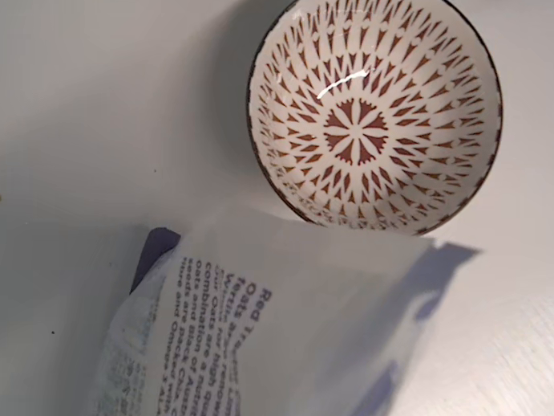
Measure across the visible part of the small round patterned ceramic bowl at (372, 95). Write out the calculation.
Actual size ≈ 12.1 cm
Opposite edges: (248, 89), (502, 115)
Size in pixels = √((502 - 248)² + (115 - 89)²) = 255 px
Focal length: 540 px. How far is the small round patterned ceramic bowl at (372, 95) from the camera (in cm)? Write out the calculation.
Depth = focal length × actual size / size in pixels = 540 × 12.1 / 255 = 25.6 cm
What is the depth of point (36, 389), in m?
0.270
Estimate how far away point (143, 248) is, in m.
0.280
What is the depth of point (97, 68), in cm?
29.3
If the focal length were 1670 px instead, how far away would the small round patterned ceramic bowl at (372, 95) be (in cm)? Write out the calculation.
Depth = focal length × actual size / size in pixels = 1670 × 12.1 / 255 = 79.2 cm
